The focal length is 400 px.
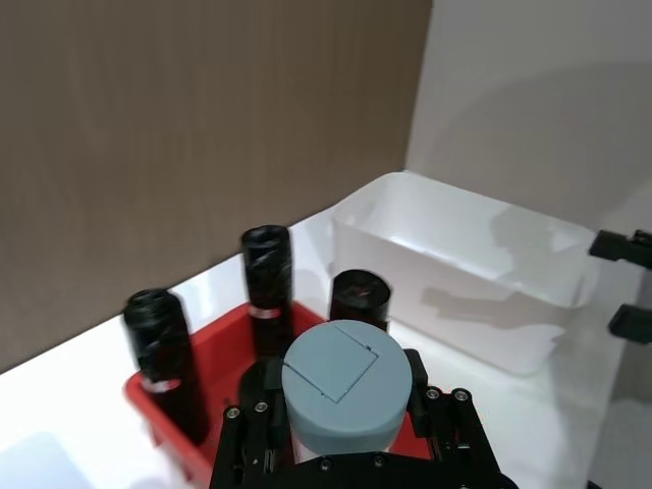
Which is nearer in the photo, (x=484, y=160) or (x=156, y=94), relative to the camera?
(x=156, y=94)

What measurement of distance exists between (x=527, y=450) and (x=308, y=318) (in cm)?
24.1

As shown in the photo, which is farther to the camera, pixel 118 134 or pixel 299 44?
pixel 299 44

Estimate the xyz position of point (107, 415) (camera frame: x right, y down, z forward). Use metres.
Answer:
(-0.214, 0.171, 0.387)

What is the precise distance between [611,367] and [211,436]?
44.1 centimetres

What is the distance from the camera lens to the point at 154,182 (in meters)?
0.466

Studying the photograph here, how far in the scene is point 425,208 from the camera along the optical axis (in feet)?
2.033

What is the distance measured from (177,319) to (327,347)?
6.53 inches

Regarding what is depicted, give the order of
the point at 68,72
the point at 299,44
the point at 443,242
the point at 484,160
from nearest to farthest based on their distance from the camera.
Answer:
the point at 68,72 → the point at 299,44 → the point at 443,242 → the point at 484,160

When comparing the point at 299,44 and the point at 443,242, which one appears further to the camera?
the point at 443,242

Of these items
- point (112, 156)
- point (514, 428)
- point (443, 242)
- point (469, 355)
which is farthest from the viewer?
point (443, 242)

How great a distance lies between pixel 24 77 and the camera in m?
0.336

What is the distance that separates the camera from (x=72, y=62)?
1.172ft

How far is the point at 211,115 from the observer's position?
48.9 centimetres

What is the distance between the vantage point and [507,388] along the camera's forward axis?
42.9cm

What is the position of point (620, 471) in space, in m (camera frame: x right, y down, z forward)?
(0.644, 0.509, 0.875)

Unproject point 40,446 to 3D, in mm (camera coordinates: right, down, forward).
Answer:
(-259, 187, 358)

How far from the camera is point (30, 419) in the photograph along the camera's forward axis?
379mm

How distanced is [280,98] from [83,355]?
40.5 cm

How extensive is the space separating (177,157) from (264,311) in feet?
0.738

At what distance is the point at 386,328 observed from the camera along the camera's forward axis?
1.030 ft

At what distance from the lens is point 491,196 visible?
32.37 inches

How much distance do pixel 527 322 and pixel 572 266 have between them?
18.3cm
